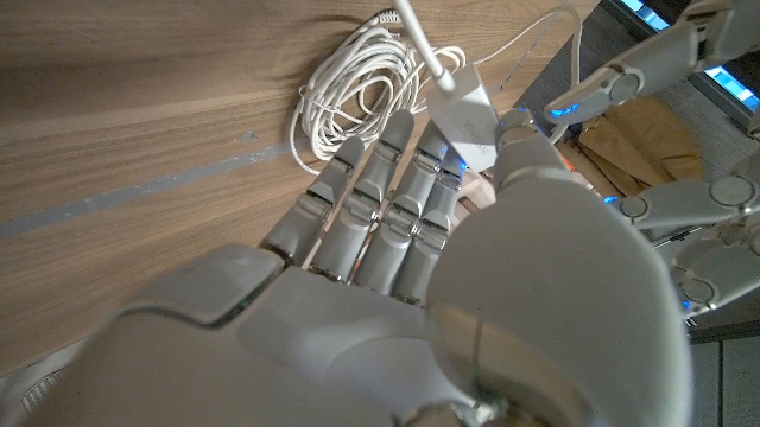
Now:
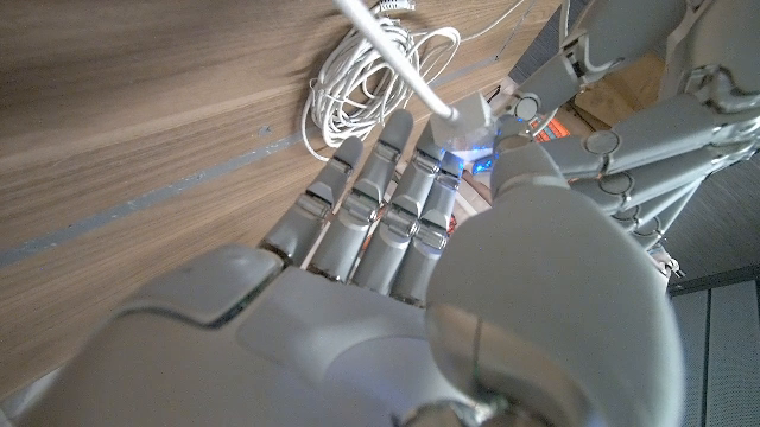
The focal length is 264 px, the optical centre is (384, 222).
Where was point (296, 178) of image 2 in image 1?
[284, 191]
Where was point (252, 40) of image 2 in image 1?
[234, 36]
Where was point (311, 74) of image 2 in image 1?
[302, 81]
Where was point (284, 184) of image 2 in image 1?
[271, 196]
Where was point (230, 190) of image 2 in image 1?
[209, 197]
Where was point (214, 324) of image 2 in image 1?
on the gripper
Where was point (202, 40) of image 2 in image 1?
[175, 28]
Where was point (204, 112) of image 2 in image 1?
[178, 108]
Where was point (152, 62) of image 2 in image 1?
[114, 45]
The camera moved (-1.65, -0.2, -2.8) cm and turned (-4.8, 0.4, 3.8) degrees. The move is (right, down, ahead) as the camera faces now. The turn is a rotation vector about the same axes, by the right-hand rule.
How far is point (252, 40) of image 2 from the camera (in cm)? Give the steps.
Match in image 1: (234, 36)
Lens distortion: small, but non-square pixels can throw off triangulation
Estimated depth ≈ 22.1 cm
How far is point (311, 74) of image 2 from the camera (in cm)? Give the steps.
Match in image 1: (302, 81)
Lens distortion: small, but non-square pixels can throw off triangulation
Estimated depth ≈ 29.0 cm
